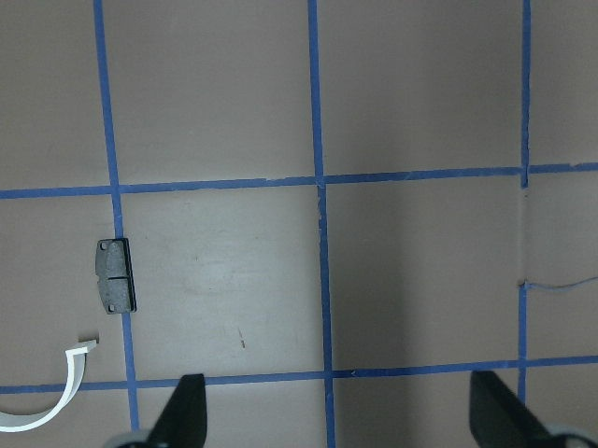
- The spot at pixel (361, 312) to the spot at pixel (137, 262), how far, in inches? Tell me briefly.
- distance from the spot at pixel (361, 312) to the spot at pixel (137, 262) is roughly 10.8 in
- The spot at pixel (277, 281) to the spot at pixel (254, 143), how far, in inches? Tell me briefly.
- distance from the spot at pixel (277, 281) to the spot at pixel (254, 143) is roughly 6.5 in
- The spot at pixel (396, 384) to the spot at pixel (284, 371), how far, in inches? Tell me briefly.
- distance from the spot at pixel (396, 384) to the spot at pixel (284, 371) is roughly 5.5 in
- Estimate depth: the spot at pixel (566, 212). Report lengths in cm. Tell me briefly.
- Measured from the camera, the spot at pixel (566, 212) is 51.9 cm away.
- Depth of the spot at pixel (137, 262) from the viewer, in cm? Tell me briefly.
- Looking through the camera, the spot at pixel (137, 262) is about 51.4 cm away.
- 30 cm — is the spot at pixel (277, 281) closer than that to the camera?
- No.
